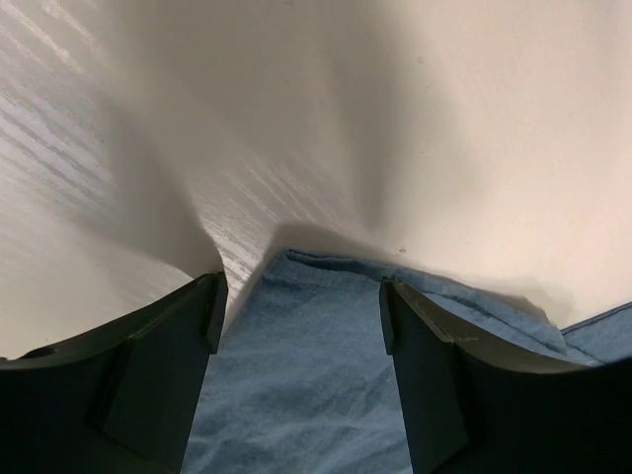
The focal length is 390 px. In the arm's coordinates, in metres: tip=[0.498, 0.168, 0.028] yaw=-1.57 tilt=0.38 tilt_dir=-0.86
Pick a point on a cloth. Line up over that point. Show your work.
Cloth: pixel (299, 399)
Going straight down, the gripper lands at: (296, 274)
Offset right in the image: about -0.001 m
Offset up in the image: about -0.088 m
Image right, in the arm's axes = (cos(yaw), sin(yaw)) = (cos(-1.57), sin(-1.57)) = (0.001, -1.000)
Image up, in the arm's axes = (-sin(yaw), cos(yaw)) = (1.000, 0.001)
Move = offset right * image right + offset up * image up = -0.001 * (0.001, -1.000) + (-0.088) * (1.000, 0.001) = (-0.088, 0.001) m
Goal = tip + move = (0.498, 0.168) + (-0.088, 0.001) = (0.410, 0.169) m
Distance to move = sqrt((-0.088)^2 + 0.001^2) = 0.088 m
Already lined up (within 0.02 m)? 0.088 >= 0.02, so no
